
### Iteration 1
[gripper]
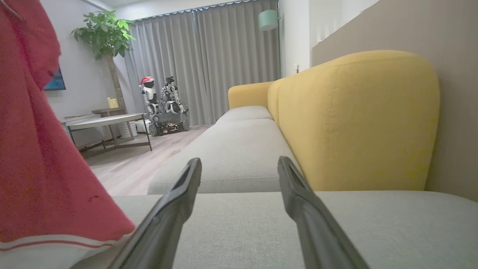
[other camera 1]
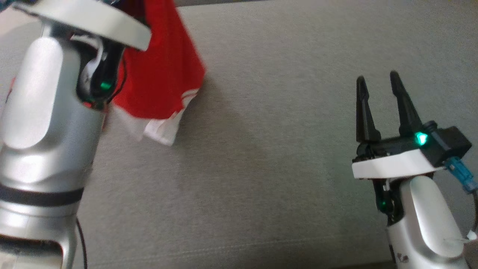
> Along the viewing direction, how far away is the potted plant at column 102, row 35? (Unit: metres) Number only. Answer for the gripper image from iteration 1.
2.86

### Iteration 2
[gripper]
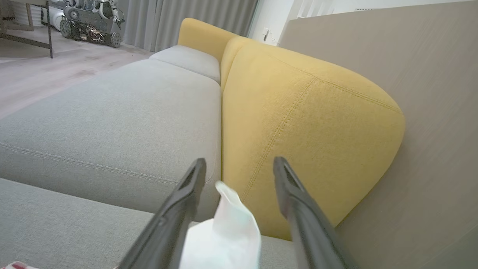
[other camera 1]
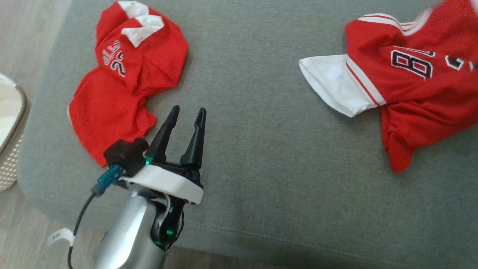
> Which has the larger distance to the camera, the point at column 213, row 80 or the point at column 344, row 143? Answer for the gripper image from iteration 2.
point at column 213, row 80
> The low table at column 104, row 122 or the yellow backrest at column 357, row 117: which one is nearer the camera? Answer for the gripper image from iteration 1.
yellow backrest
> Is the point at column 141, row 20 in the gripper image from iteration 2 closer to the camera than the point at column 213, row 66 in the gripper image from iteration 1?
yes
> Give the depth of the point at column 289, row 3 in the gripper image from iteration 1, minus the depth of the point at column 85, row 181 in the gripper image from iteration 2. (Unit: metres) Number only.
2.08
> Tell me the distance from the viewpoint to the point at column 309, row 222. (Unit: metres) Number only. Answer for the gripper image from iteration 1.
0.07
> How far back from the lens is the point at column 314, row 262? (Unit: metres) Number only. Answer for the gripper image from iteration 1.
0.06
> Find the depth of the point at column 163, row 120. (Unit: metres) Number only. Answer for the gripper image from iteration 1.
3.35
